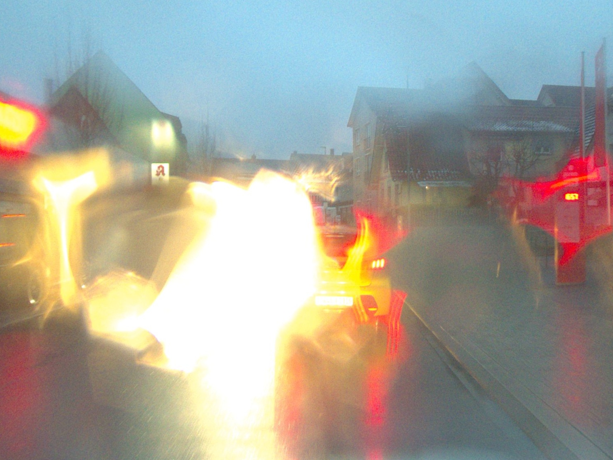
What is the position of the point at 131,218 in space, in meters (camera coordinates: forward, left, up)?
(35.05, 9.16, 0.60)

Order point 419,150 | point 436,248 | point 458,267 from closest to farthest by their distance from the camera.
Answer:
1. point 458,267
2. point 436,248
3. point 419,150

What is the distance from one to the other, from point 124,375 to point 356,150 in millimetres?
57078

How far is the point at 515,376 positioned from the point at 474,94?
5054 cm

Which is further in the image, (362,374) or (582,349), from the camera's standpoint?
(362,374)

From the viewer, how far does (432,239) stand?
3047cm

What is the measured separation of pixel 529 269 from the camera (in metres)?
17.7

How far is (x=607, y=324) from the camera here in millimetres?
9002

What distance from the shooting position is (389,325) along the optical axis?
8750mm

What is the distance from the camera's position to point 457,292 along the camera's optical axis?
531 inches

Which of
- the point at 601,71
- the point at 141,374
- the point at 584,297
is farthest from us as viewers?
the point at 601,71

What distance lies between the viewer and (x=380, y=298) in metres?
8.77

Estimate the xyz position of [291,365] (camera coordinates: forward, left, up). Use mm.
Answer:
(8751, 200, -1706)

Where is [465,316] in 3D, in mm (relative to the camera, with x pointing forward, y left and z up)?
(10380, -2530, -1305)

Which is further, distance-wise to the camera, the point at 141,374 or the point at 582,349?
the point at 582,349

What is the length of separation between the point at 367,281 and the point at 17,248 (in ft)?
22.2

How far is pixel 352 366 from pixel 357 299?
838mm

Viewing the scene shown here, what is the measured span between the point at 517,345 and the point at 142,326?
5236mm

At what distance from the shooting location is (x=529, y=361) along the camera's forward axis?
703cm

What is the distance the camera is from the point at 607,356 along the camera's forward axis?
7.07 m

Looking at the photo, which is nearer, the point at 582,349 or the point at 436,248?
the point at 582,349

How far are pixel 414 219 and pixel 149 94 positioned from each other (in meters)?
28.1

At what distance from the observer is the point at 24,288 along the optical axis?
11971 mm
